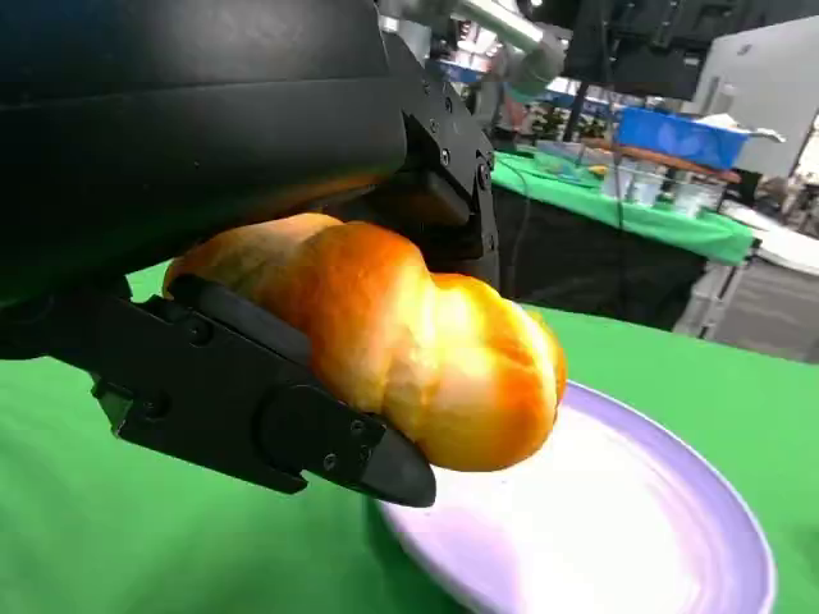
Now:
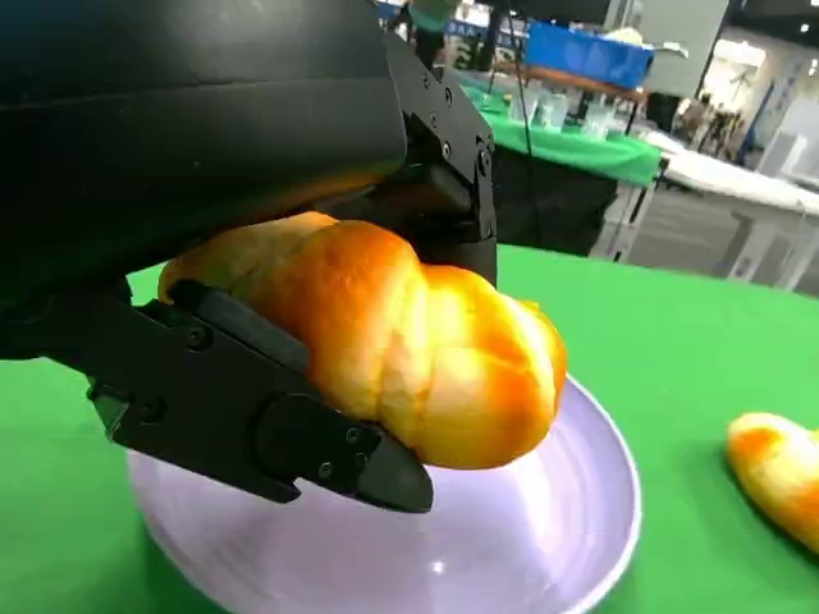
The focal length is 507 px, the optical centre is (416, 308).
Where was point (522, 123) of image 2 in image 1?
[615, 199]
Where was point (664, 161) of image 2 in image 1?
[757, 242]
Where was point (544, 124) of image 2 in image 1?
[636, 201]
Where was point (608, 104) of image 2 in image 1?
[699, 183]
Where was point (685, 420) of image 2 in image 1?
[800, 503]
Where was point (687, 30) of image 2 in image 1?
[782, 113]
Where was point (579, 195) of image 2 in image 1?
[667, 269]
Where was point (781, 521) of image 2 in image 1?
out of view
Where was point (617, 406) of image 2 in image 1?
[732, 483]
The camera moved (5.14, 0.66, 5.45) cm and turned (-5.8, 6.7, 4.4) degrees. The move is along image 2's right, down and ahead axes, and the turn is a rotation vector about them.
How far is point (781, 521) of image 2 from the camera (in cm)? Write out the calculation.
In image 1: out of view, so can't triangulate
Estimated depth ≈ 21.5 cm
